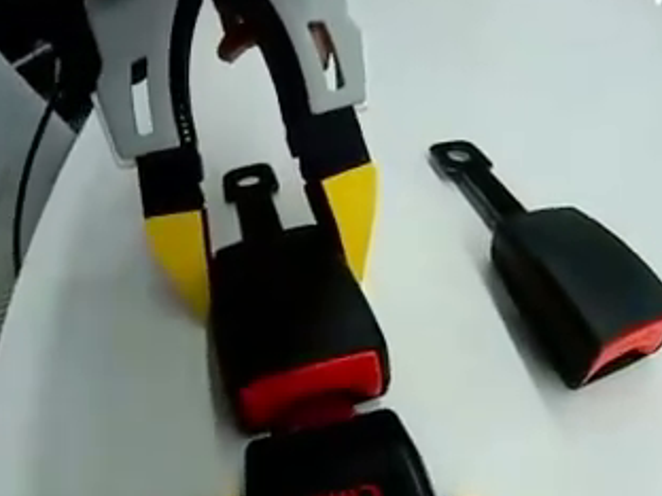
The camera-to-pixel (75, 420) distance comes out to 142 millimeters.
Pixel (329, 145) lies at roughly 163 millimeters from the camera.
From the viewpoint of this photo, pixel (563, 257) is 151 millimeters away.
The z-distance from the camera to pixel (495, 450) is 128 millimeters.
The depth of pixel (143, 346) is 167 millimeters.
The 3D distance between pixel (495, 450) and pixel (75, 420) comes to 153 millimeters.
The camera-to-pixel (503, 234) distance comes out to 171 millimeters.
